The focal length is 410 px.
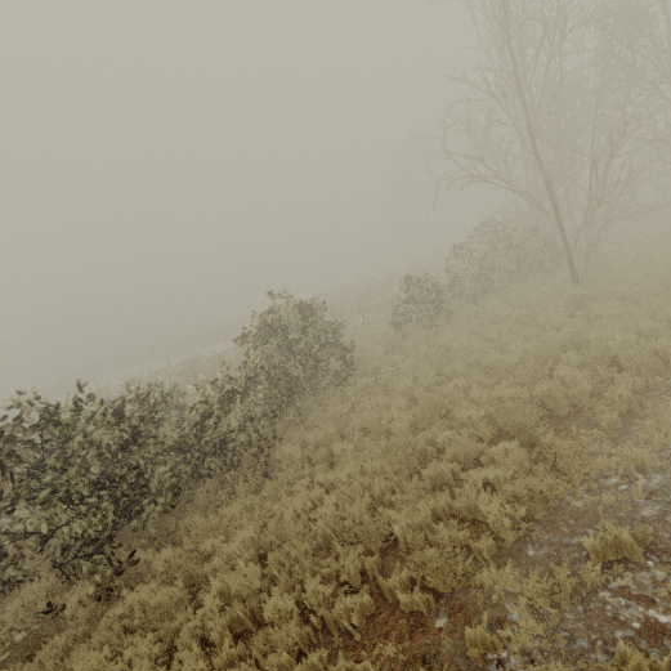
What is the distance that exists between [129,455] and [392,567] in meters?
5.92

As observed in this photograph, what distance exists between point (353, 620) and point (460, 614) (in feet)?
3.95

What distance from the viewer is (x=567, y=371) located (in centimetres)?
808

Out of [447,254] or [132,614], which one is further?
[447,254]

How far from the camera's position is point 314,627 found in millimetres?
5040

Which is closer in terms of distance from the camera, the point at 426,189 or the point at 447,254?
the point at 447,254

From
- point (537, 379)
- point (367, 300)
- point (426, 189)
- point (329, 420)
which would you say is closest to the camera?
point (537, 379)

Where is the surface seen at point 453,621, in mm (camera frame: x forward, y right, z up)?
(4545, 1305, -3176)

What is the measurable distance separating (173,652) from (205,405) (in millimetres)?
4625

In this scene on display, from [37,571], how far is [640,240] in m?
21.9

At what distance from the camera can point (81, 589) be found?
6.51m

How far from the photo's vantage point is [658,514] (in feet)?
16.5

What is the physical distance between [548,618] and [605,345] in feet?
20.0

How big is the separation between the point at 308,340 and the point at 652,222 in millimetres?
18791

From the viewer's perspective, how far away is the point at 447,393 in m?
9.47

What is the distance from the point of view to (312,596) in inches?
203

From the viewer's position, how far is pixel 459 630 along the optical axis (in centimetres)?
443

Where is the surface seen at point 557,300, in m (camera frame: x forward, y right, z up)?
(14.12, 7.37, 1.13)

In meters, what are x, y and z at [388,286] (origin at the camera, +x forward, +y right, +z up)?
(23.15, 2.89, 2.68)

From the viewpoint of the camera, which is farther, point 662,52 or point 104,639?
point 662,52

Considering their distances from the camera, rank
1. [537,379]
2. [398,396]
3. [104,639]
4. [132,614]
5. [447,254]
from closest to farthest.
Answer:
[104,639] < [132,614] < [537,379] < [398,396] < [447,254]

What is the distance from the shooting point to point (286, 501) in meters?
7.49
